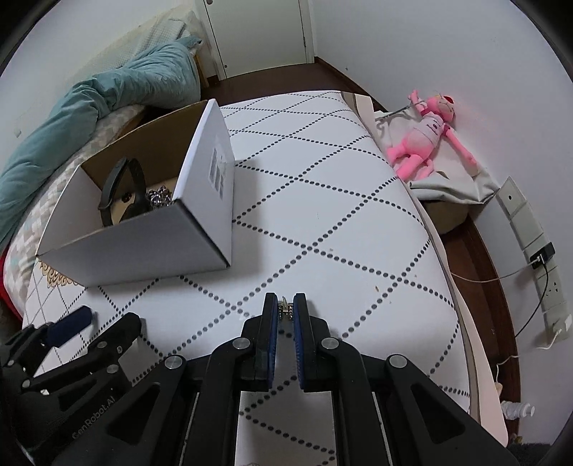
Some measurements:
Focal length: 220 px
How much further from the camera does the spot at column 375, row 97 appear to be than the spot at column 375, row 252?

77.7 cm

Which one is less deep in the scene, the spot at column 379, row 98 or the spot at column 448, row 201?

The spot at column 448, row 201

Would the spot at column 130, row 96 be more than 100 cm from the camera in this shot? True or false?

False

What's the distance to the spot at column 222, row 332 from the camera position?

12.5 cm

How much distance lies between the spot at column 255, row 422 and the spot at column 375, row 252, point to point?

13.0 cm

